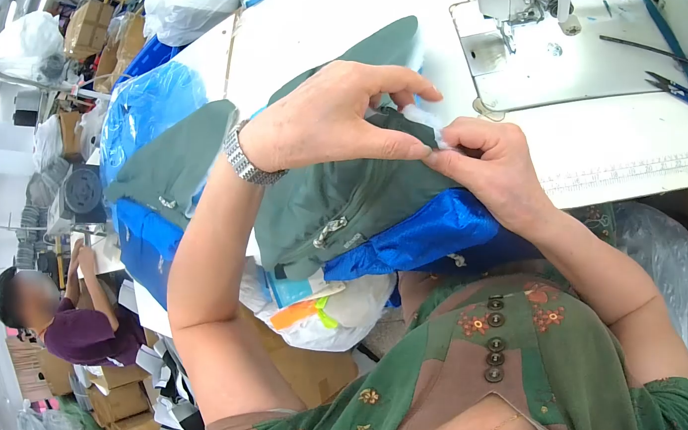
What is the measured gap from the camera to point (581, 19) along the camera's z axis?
23.7 cm

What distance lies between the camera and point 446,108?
34.0 centimetres

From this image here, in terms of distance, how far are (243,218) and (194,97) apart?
1.513 feet

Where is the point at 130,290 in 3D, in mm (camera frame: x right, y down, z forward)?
(-728, 246, 828)

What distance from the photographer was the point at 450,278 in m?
0.46

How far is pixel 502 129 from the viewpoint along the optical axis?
0.18 metres

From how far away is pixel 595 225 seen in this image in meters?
0.37

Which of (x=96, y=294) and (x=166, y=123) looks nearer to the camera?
(x=166, y=123)

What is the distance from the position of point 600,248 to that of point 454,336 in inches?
6.04

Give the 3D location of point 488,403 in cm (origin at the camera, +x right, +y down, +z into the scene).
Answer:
(10.1, 13.6, 17.2)

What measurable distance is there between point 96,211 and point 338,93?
890mm

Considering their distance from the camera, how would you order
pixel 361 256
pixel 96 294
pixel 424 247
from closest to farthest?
pixel 424 247 < pixel 361 256 < pixel 96 294

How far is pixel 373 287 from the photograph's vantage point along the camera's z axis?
2.025 ft

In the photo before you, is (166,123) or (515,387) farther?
(166,123)

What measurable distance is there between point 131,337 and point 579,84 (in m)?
1.43

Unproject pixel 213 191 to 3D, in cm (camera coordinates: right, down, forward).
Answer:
(-9.0, -1.6, 19.6)

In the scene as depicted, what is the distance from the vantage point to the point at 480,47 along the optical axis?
1.032ft

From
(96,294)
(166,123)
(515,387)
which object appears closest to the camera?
(515,387)

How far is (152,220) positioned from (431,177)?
1.811ft

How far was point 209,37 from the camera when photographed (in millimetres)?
558

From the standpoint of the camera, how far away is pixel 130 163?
562 mm

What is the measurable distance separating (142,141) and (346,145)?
66.9 cm

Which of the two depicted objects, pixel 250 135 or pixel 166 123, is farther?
pixel 166 123
